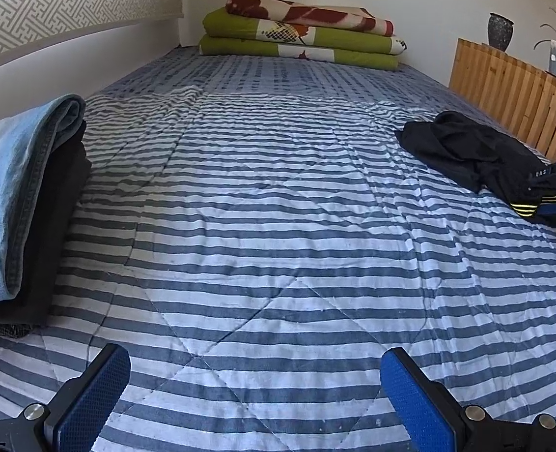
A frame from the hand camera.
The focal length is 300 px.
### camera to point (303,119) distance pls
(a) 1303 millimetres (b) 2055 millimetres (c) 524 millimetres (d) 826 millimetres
c

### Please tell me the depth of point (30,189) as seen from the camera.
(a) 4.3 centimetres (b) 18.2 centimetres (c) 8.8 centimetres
b

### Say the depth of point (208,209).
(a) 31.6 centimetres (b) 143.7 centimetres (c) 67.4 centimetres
a

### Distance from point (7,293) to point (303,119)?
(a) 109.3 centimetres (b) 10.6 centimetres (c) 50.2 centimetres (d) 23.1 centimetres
c

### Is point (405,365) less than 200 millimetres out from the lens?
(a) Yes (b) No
a

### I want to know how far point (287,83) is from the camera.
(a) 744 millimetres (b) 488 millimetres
a

